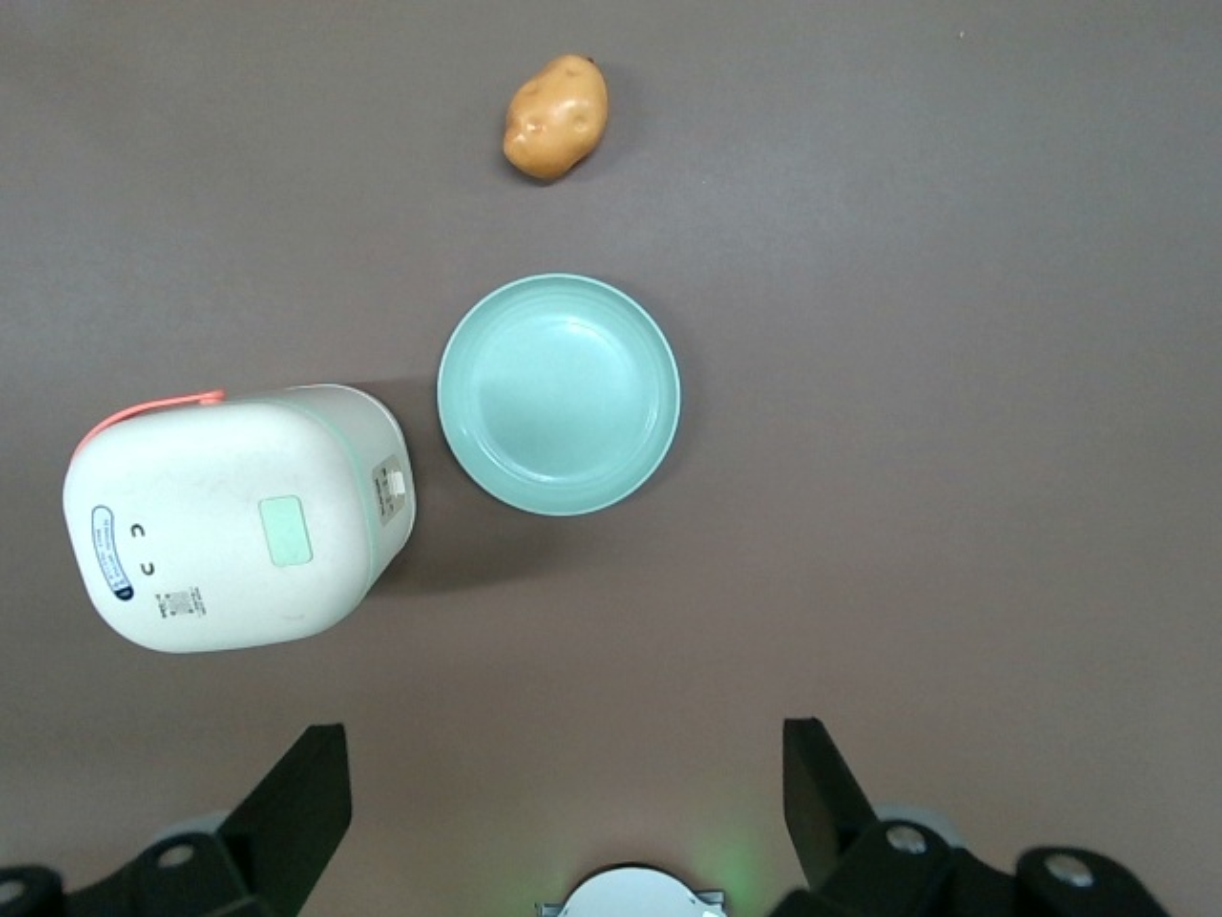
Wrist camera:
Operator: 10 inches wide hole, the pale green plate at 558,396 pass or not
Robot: Yes.
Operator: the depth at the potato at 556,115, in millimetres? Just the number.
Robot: 534
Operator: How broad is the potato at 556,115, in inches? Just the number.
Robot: 3.7
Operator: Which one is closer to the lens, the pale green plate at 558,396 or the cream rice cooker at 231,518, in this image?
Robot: cream rice cooker
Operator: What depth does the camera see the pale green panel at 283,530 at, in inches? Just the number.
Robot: 18.1
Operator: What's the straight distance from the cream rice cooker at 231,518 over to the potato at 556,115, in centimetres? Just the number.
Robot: 35.7
